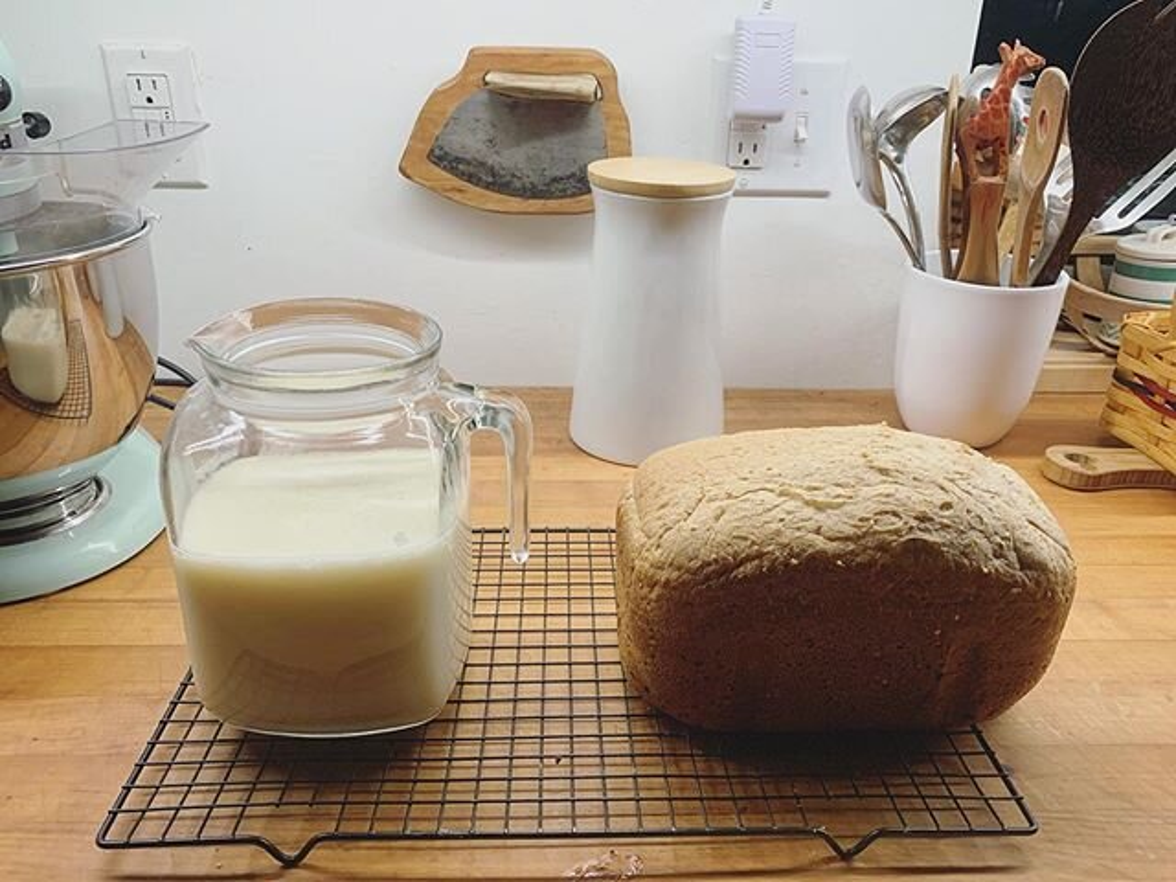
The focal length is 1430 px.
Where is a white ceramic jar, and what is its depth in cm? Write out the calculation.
Position in the image: (653, 307)
Opposite edges: (634, 462), (667, 160)
Size in pixels = √((667 - 634)² + (462 - 160)²) = 304 px
Physical size ≈ 20.6 cm
Distance from the camera = focal length · physical size / size in pixels = 1430 · 20.6 / 304 = 96.9 cm
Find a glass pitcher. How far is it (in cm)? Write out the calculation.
Position in the image: (329, 517)
Opposite edges: (322, 734), (337, 300)
Size in pixels = √((337 - 322)² + (734 - 300)²) = 434 px
Physical size ≈ 22.1 cm
Distance from the camera = focal length · physical size / size in pixels = 1430 · 22.1 / 434 = 72.8 cm
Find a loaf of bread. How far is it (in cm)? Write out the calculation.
Position in the image: (835, 581)
Opposite edges: (618, 577), (1074, 588)
Size in pixels = √((1074 - 618)² + (588 - 577)²) = 456 px
Physical size ≈ 23.5 cm
Distance from the camera = focal length · physical size / size in pixels = 1430 · 23.5 / 456 = 73.7 cm
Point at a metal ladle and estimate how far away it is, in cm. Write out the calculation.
Position in the image: (899, 142)
Opposite edges: (908, 89), (915, 265)
Size in pixels = √((915 - 908)² + (265 - 89)²) = 176 px
Physical size ≈ 12.2 cm
Distance from the camera = focal length · physical size / size in pixels = 1430 · 12.2 / 176 = 99.1 cm
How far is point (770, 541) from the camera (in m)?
0.719
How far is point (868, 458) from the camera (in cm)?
74.9
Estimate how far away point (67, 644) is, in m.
0.818
